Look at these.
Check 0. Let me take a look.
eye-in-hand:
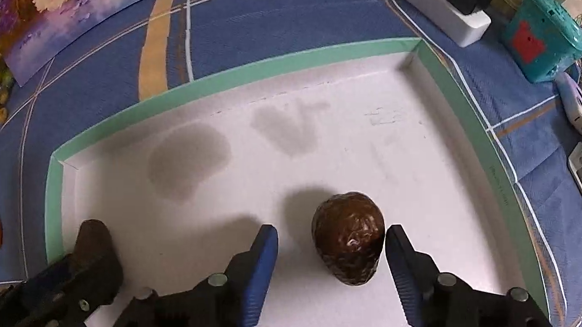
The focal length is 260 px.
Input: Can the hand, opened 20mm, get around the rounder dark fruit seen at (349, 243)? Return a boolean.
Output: False
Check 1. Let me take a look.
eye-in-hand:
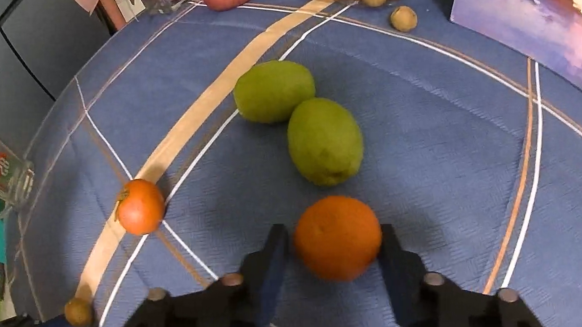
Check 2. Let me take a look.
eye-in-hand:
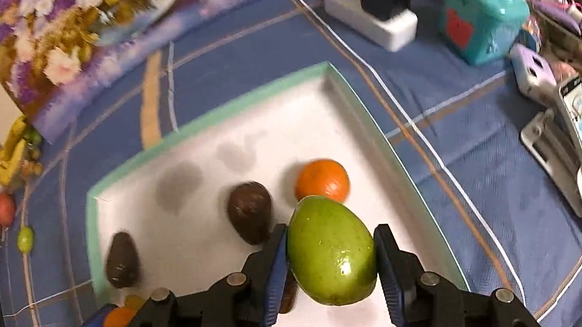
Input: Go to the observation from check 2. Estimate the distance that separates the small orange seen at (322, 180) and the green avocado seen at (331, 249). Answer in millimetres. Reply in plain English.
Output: Just about 74mm.
